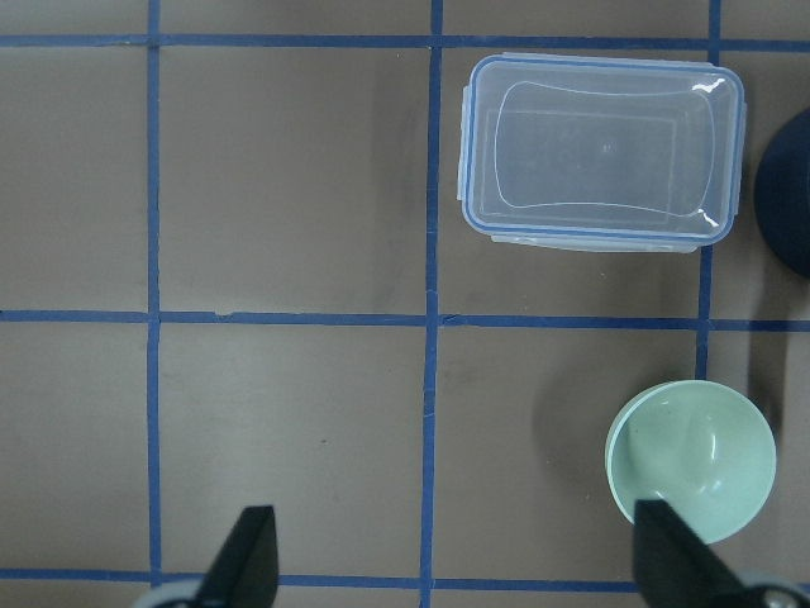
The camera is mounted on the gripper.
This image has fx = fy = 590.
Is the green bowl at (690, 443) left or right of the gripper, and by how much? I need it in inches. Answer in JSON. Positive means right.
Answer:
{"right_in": 9.3}
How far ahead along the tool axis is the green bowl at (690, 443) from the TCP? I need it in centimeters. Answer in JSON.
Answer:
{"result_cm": 34.8}
